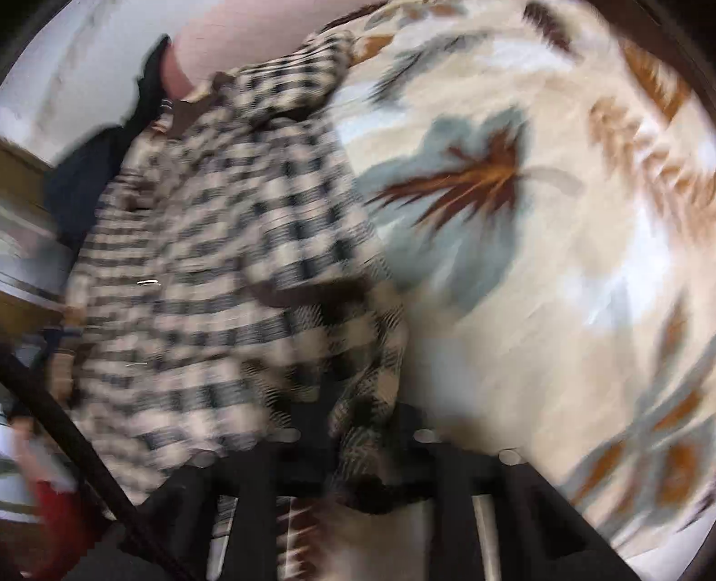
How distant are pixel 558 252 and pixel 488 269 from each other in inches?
1.31

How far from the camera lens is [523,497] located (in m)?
0.042

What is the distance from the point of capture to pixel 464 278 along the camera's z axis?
0.111m

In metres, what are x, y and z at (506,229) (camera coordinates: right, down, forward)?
(0.065, -0.027, 0.108)

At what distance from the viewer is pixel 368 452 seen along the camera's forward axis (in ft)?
0.267

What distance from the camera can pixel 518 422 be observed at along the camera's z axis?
0.273 ft

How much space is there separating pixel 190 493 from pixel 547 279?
5.37 inches

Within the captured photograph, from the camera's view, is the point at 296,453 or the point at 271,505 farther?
the point at 296,453

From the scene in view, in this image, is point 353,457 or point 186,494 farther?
point 353,457

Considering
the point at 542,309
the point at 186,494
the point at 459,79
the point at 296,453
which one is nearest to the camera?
the point at 186,494

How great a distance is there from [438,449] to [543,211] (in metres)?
0.106

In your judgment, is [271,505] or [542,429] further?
[542,429]

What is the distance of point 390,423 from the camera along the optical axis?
8.1 cm

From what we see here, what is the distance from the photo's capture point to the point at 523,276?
100mm

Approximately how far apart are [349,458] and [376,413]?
0.72 inches

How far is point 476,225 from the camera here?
0.377 feet

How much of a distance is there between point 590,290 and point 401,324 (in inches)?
3.31

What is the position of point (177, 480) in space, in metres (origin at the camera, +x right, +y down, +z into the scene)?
(-0.044, 0.045, 0.045)

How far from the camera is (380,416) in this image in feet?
0.277

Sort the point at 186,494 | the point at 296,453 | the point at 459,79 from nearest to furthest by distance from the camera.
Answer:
the point at 186,494 < the point at 296,453 < the point at 459,79

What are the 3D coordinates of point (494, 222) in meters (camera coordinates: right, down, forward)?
(0.061, -0.031, 0.111)

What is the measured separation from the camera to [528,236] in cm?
10.2

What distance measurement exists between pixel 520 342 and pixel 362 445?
70 mm
